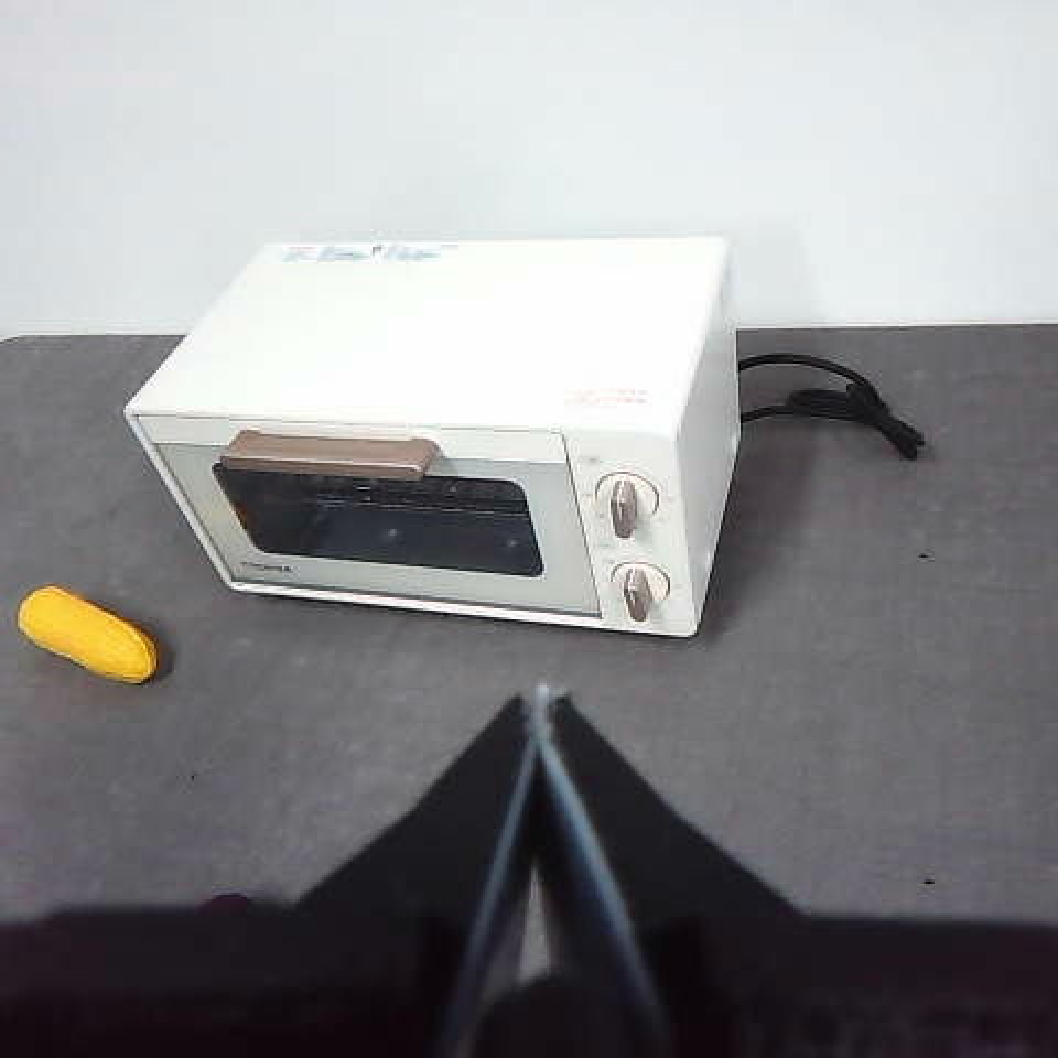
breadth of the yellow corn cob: 4.2 centimeters
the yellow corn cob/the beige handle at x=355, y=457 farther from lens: The yellow corn cob
